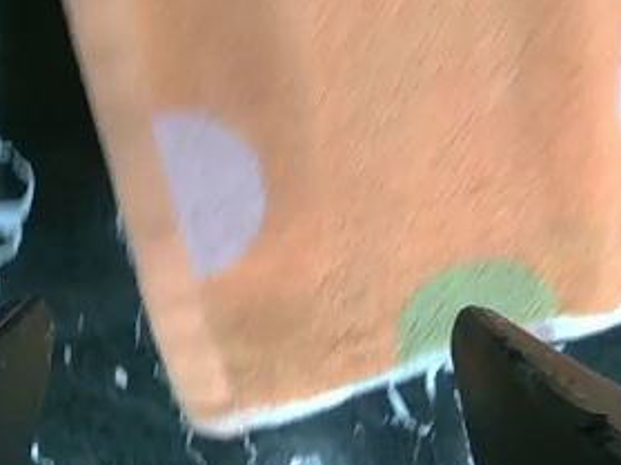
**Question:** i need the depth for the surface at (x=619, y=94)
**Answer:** Around 8.7 inches

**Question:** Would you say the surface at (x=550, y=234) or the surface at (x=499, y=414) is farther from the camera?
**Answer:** The surface at (x=550, y=234)

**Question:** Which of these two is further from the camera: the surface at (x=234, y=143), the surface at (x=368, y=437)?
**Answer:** The surface at (x=368, y=437)

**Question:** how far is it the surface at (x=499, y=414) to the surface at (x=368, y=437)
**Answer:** Around 4.9 inches

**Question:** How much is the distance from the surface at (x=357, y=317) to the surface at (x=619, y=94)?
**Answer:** Around 3.4 inches

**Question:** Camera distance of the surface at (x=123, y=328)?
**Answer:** Around 8.5 inches

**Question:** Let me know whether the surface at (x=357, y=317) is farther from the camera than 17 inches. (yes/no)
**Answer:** No

